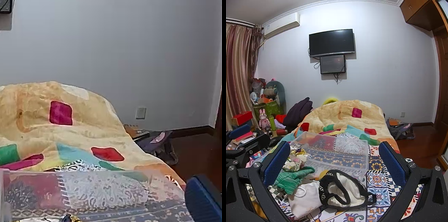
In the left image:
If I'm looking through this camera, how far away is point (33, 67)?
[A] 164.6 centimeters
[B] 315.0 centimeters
[A]

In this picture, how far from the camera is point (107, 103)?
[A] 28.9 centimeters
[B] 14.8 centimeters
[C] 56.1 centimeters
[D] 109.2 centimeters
[D]

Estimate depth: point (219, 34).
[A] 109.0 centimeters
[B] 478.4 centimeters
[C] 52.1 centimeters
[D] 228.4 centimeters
[D]

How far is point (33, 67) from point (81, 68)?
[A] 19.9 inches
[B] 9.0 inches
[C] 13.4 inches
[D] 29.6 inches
[C]

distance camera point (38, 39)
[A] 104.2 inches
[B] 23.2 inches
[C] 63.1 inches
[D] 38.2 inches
[C]

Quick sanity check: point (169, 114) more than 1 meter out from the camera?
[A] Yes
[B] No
[A]

